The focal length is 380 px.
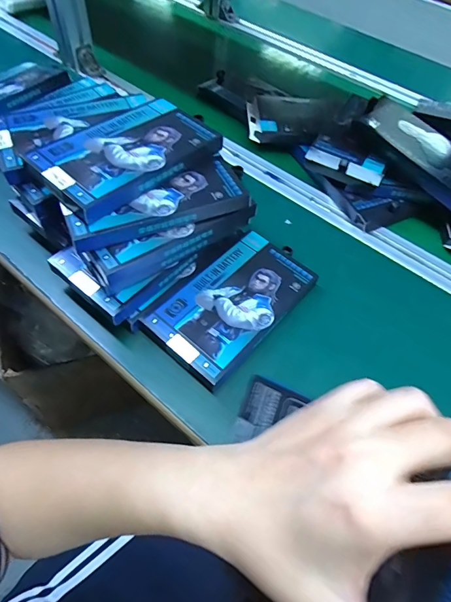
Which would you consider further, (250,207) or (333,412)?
(250,207)

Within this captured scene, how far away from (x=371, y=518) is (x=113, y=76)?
2.253 ft

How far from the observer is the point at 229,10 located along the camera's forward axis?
2.516 ft

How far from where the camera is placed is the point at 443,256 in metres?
0.456

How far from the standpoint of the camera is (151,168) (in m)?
0.339

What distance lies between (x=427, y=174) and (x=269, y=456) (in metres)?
0.396

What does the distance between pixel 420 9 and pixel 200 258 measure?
0.948 ft

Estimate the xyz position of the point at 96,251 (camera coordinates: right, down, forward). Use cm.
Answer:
(-10.9, -4.2, 32.4)

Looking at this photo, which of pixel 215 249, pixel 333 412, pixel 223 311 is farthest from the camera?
pixel 215 249

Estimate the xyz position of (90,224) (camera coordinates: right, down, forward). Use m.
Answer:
(-0.112, -0.063, 0.318)

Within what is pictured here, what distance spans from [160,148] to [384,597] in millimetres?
357

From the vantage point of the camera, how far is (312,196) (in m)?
0.495

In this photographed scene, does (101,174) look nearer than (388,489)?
No

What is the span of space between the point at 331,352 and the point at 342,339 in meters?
0.019

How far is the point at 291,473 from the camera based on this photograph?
18.3 cm

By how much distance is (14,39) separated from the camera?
626 millimetres

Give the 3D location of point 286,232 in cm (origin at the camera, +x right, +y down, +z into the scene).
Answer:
(7.0, -7.9, 44.1)

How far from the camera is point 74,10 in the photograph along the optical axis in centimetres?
55.5

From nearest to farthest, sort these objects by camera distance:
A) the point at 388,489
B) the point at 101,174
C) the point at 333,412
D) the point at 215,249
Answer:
1. the point at 388,489
2. the point at 333,412
3. the point at 101,174
4. the point at 215,249

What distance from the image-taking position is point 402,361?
380 mm

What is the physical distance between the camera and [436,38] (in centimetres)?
33.3

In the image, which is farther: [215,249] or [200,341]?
[215,249]

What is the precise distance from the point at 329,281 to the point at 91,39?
0.530 m
